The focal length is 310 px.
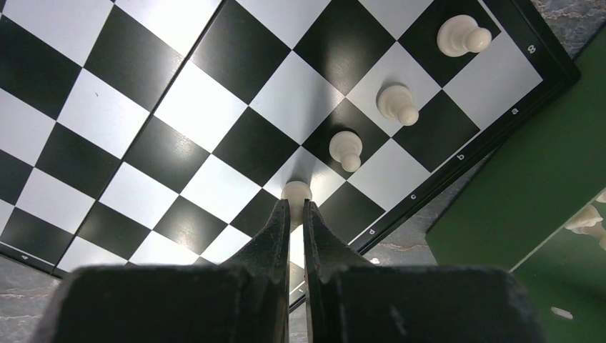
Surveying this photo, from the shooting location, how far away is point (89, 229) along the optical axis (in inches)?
6.85

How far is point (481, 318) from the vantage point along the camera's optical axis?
0.031 metres

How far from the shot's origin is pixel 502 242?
14.6cm

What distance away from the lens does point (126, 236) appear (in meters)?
0.177

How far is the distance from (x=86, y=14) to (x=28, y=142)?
0.235ft

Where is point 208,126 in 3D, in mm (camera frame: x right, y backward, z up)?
(-44, -146, 22)

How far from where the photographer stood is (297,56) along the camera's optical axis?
0.432 feet

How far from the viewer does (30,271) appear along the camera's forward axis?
0.212m

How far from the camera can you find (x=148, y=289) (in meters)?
0.033

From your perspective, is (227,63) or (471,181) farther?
(471,181)

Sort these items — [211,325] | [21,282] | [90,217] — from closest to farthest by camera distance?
[211,325], [90,217], [21,282]

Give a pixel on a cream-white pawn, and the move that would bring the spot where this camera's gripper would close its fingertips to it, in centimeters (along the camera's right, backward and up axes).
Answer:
(296, 191), offset (-0.1, -0.7, 0.8)

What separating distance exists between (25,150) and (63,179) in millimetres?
21

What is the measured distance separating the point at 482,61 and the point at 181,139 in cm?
14.2

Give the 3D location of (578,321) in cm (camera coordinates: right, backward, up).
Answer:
(17.5, -19.3, -9.4)

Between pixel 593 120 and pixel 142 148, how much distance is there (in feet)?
0.666

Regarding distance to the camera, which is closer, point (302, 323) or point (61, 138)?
point (61, 138)

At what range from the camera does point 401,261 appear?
216mm
